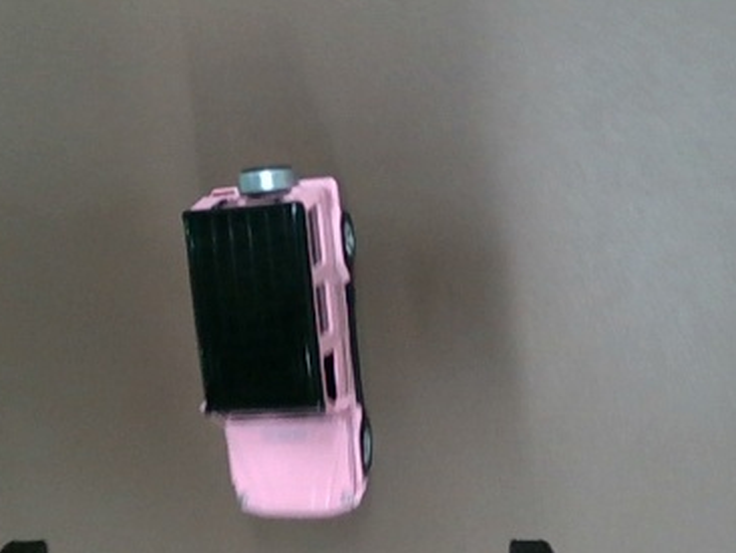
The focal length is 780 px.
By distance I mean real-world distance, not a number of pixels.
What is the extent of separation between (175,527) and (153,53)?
19.9cm

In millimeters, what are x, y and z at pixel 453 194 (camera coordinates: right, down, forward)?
(31, -31, 292)

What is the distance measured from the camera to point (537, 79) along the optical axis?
0.920ft

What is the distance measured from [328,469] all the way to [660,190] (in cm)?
15.3

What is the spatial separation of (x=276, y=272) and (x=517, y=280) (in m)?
0.096

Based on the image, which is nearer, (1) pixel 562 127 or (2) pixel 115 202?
(1) pixel 562 127

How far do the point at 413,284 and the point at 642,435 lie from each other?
101 millimetres

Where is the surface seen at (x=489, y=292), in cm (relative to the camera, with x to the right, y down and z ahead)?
(4.5, 0.6, 29.5)

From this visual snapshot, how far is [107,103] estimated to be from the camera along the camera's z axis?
0.309 meters

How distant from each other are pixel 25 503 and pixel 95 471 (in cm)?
4.0

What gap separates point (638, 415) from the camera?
29.3 centimetres

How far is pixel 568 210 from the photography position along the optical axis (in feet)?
0.938

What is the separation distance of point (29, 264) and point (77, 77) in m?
0.082

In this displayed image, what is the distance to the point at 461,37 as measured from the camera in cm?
28.3

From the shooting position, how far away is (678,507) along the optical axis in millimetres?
295

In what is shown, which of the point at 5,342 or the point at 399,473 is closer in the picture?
the point at 399,473

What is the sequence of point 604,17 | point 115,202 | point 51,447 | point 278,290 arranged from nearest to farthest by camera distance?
1. point 278,290
2. point 604,17
3. point 115,202
4. point 51,447

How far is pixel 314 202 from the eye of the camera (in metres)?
0.254

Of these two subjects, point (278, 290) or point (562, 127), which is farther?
point (562, 127)

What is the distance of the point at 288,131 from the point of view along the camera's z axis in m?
0.298

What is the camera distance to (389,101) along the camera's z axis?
29.0 cm

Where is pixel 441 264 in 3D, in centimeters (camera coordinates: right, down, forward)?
(2.7, -0.5, 29.7)

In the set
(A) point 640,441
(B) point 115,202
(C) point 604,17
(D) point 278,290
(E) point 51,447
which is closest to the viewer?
(D) point 278,290
